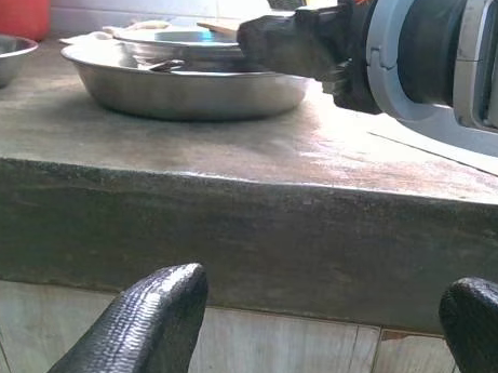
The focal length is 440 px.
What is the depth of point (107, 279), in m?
0.243
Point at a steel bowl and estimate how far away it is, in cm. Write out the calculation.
Location: (123, 85)
Edges: (78, 70), (289, 109)
Size in pixels = sqrt((289 - 78)^2 + (109 - 70)^2) = 215 px
Physical size ≈ 14.0 cm
Depth = focal length * physical size / size in pixels = 440 * 14.0 / 215 = 28.7 cm
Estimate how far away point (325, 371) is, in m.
0.289
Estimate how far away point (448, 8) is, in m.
0.160
